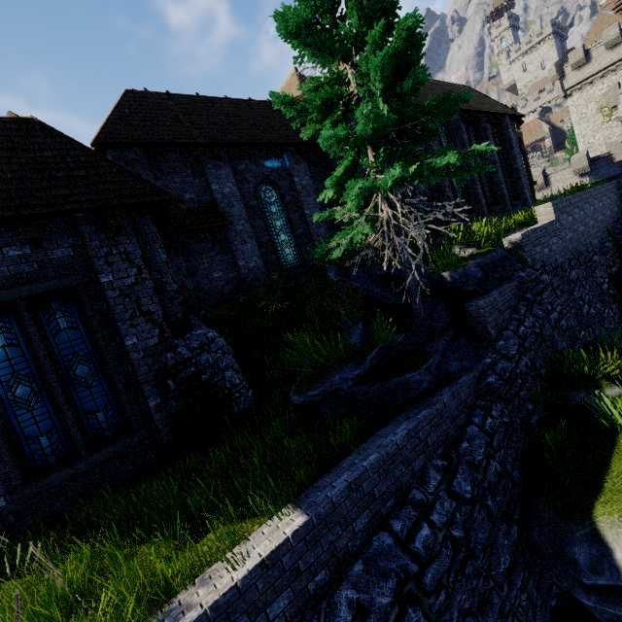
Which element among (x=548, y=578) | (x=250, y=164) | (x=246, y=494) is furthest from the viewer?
(x=250, y=164)

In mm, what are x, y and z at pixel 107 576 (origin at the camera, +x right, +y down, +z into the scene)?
(-2841, 3709, 4340)

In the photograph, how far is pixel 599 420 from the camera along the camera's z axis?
19.2 ft

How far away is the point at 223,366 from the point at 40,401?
11.9 feet

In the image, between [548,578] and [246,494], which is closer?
[246,494]

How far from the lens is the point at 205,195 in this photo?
11.7 m

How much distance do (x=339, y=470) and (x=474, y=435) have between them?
2.99 metres

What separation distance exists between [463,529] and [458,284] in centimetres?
502

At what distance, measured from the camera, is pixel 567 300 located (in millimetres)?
9820

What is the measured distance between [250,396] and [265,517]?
3701 millimetres

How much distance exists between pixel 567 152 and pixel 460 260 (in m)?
62.7

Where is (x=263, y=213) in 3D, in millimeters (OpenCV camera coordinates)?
(-1948, -4036, 12852)

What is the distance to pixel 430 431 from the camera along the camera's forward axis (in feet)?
19.0

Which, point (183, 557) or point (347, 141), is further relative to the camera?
point (347, 141)

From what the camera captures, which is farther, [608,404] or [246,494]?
[608,404]

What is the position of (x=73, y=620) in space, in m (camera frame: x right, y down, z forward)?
(-2.76, 3.59, 3.61)

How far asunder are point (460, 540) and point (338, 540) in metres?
2.11

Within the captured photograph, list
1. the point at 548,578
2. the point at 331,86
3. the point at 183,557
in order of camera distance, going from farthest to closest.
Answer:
the point at 331,86
the point at 548,578
the point at 183,557

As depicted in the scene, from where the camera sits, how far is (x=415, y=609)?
4.29 meters

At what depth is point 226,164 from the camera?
39.6 feet

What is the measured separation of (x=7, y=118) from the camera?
25.0 feet

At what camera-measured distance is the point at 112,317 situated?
708cm

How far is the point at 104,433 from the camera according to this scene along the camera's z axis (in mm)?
6863
